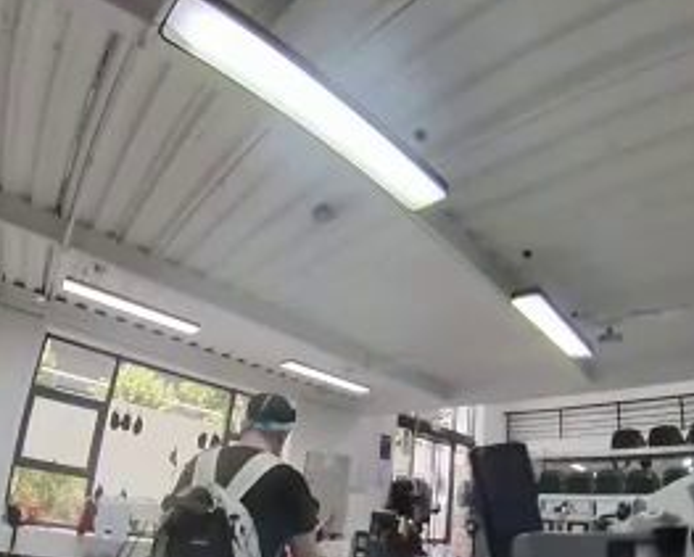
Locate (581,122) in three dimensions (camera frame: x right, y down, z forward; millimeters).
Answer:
(1054, -752, 1705)

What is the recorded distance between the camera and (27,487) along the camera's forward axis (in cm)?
321.5

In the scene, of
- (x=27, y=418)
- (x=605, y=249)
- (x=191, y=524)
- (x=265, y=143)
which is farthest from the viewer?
(x=27, y=418)

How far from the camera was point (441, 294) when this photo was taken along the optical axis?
3.155 m

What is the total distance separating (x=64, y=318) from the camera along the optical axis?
13.075 ft

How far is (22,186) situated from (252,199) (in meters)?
1.656

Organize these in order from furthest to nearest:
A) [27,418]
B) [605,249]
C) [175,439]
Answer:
[175,439] > [27,418] > [605,249]

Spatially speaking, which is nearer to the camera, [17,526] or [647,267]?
[647,267]

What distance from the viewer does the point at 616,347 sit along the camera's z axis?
3.489m

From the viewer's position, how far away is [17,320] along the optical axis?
3.698 meters

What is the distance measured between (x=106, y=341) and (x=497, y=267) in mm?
4415

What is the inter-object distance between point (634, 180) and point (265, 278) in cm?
261.0

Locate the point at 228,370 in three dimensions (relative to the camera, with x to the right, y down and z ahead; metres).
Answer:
(-1.539, 1.153, 4.885)

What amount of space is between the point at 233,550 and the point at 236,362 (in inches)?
168.69

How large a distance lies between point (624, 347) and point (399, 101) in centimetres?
327.6

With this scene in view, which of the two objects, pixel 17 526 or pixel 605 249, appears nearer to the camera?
pixel 605 249

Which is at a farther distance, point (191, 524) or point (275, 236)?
point (275, 236)

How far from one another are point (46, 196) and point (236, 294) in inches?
66.62

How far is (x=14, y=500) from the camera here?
3053mm

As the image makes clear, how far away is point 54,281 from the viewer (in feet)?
11.442

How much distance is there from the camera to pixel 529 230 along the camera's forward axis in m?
2.382

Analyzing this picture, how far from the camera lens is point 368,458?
468.7 cm

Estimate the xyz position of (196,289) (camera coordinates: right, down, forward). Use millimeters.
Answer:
(-1250, 56, 3222)
